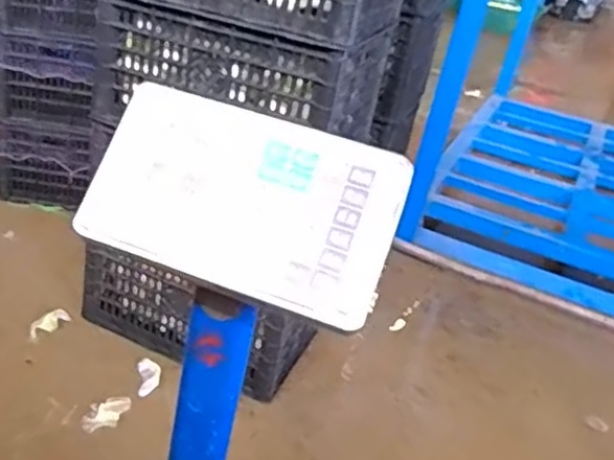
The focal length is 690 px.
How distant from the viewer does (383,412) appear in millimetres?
1180

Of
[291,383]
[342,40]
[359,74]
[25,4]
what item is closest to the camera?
[342,40]

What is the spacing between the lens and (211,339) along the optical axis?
2.009ft

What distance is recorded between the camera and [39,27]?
5.199ft

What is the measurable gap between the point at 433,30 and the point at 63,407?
3.533 feet

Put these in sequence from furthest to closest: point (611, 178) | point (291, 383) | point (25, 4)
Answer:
point (611, 178) → point (25, 4) → point (291, 383)

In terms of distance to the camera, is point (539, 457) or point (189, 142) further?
point (539, 457)

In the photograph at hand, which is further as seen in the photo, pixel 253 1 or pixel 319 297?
pixel 253 1

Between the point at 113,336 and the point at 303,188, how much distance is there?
934 millimetres

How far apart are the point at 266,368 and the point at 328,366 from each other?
0.271 m

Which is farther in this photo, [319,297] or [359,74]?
[359,74]

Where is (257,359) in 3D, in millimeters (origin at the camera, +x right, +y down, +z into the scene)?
(-91, 234, 1249)

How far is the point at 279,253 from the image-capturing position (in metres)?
0.526

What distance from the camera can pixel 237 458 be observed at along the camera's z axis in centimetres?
115.4

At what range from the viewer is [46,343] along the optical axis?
4.275ft

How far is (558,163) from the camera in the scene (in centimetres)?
240.9

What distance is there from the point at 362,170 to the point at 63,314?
1009 mm

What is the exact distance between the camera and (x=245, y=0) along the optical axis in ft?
3.358

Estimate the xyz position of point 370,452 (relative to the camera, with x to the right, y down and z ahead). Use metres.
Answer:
(0.099, 0.357, 1.137)

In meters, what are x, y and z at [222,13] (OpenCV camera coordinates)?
(-0.131, -0.335, 1.044)

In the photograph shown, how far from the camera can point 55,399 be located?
1.180 meters

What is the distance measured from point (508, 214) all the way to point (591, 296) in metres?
0.291

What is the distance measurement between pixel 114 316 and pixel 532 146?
169.9cm
